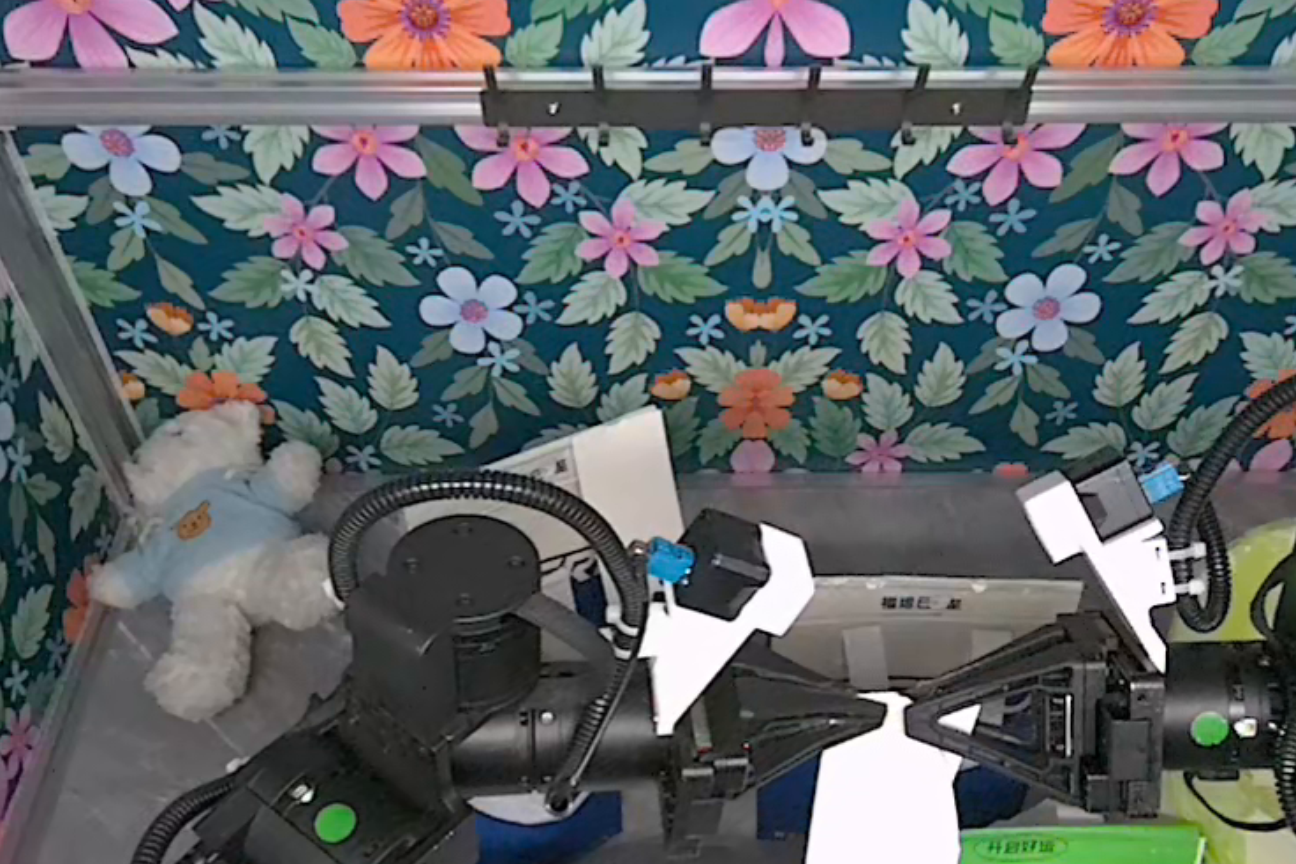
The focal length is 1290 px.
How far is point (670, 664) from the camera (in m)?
0.544
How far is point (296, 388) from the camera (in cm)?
118.1
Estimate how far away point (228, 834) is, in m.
0.476
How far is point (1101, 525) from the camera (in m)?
0.536
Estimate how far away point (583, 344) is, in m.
1.148
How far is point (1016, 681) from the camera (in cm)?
54.9
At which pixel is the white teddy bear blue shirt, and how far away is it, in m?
(215, 535), 1.064 m
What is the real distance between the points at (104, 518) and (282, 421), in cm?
19.6
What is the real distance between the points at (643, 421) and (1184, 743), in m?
0.470
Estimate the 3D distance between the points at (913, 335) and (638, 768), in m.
0.720
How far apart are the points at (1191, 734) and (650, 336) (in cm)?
71.3
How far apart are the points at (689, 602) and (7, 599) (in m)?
0.810
